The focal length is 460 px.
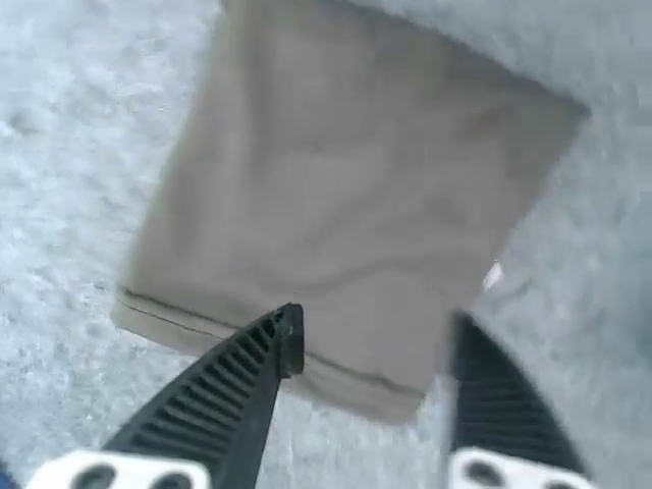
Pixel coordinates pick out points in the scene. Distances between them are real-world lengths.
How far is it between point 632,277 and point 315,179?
0.155 metres

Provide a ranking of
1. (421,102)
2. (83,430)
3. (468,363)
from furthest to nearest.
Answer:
1. (83,430)
2. (421,102)
3. (468,363)

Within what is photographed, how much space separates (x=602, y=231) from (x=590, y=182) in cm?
2.4

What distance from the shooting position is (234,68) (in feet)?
0.680

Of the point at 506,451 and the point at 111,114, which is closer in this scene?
the point at 506,451

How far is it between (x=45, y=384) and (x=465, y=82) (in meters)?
0.274

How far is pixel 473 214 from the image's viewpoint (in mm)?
214

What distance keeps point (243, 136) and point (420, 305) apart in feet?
0.388

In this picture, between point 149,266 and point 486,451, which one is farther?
point 149,266

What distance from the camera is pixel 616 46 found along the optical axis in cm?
19.1

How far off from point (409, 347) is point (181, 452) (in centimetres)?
16.9

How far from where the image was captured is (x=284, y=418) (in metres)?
0.254

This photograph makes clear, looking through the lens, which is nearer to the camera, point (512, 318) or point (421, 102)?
point (421, 102)

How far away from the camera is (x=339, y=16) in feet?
0.650

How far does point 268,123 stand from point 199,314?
105mm

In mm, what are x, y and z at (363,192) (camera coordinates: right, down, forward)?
(13, -25, 216)

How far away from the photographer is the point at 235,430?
0.087m

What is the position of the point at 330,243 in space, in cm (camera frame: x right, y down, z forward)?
(-0.3, 0.0, 22.4)

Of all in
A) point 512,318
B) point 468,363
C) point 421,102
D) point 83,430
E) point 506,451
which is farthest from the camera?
point 83,430

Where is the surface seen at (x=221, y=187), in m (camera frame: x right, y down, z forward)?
(-0.055, -0.027, 0.222)

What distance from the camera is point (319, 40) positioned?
201 millimetres

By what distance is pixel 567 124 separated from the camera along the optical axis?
20.1cm

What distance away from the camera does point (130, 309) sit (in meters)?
0.243
